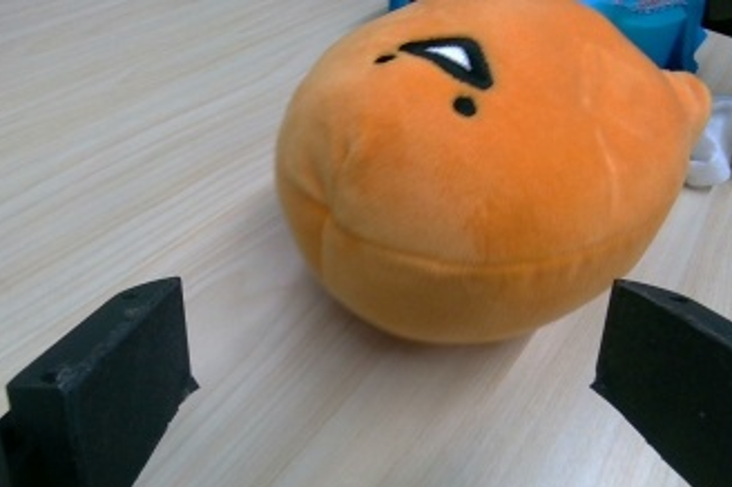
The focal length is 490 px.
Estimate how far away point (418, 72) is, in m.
0.13
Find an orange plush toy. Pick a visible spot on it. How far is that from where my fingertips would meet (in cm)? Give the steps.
Where the fingertips would meet: at (391, 300), depth ≈ 11.4 cm
Orange plush toy: at (489, 132), depth ≈ 12.5 cm
Ahead = object depth - fingertip depth = 12.5 - 11.4 = 1.1 cm
Right of the fingertips ≈ 2.6 cm
Down from the fingertips ≈ -4.2 cm
Distance = sqrt(ahead^2 + right^2 + down^2) = sqrt(1.1^2 + 2.6^2 + (-4.2)^2) = 5.1 cm
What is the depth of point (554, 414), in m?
0.17
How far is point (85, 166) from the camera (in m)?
0.24
